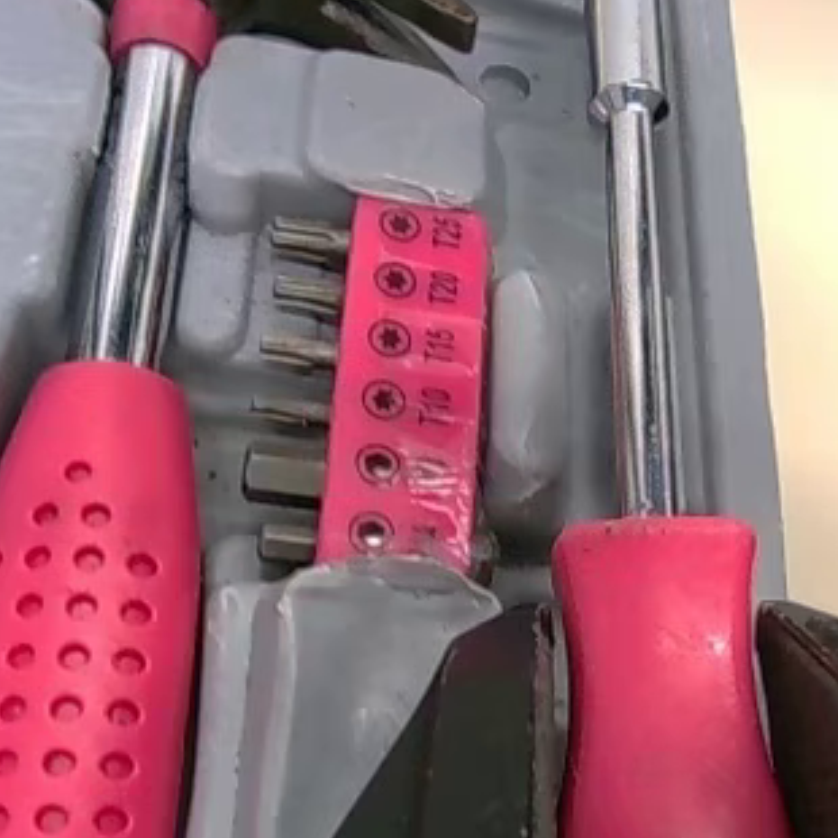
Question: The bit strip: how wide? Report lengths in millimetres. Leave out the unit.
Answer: 16

